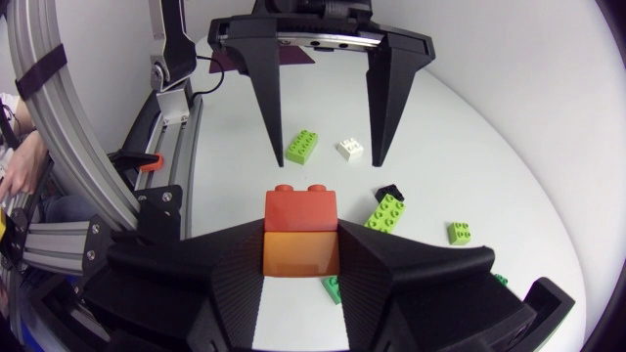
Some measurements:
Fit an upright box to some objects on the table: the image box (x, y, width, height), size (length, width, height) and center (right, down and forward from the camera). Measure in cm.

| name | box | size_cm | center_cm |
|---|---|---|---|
| lime green toy brick | [447, 222, 24, 23] | [3.6, 3.1, 2.2] | [22.5, 9.4, 28.2] |
| lime green toy brick | [286, 130, 32, 35] | [6.0, 3.5, 2.4] | [-1.6, -4.6, 36.9] |

